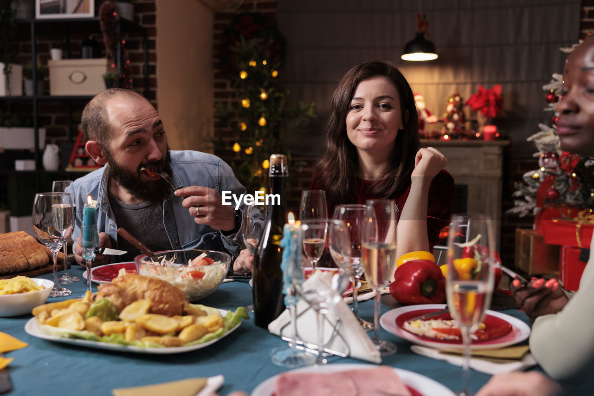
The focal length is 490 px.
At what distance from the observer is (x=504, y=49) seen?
14.9ft

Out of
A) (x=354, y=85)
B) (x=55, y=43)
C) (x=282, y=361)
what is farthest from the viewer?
(x=55, y=43)

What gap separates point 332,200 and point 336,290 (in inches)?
50.8

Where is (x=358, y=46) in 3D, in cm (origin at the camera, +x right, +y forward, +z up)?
(60, 472, 147)

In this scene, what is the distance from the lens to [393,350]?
839 mm

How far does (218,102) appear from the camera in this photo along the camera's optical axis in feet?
16.3

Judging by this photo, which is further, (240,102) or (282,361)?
(240,102)

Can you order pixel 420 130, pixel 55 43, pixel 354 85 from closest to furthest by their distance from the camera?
pixel 354 85, pixel 55 43, pixel 420 130

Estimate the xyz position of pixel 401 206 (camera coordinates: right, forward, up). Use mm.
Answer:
(413, 1929, -35)

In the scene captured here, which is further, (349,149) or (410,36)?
(410,36)

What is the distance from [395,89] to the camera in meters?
1.96

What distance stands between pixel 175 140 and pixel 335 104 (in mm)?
2420

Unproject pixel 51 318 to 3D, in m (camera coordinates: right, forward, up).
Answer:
(-0.44, 0.87, -0.22)

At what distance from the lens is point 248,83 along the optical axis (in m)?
4.37

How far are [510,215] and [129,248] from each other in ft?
12.6

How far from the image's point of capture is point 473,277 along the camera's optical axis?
635 mm

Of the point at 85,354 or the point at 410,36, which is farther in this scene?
the point at 410,36

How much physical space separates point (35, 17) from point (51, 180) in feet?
3.97

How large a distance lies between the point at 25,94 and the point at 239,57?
177 centimetres

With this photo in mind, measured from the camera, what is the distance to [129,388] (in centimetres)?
68

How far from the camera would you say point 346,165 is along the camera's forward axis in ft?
6.81

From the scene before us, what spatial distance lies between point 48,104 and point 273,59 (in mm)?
2005

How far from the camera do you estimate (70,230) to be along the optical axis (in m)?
1.31
